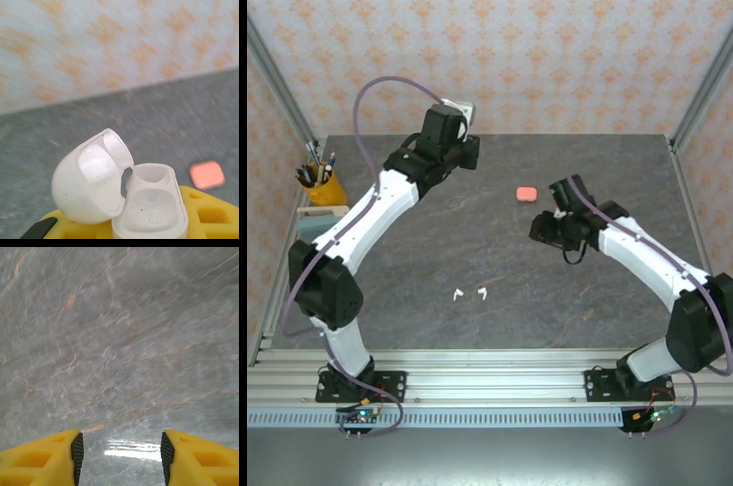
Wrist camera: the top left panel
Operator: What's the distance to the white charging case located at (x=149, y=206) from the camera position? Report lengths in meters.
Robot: 0.063
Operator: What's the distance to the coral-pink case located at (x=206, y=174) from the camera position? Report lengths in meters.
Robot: 0.368
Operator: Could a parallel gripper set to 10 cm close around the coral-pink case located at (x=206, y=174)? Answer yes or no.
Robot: Yes
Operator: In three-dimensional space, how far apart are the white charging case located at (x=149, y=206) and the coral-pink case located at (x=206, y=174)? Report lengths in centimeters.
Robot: 33.0
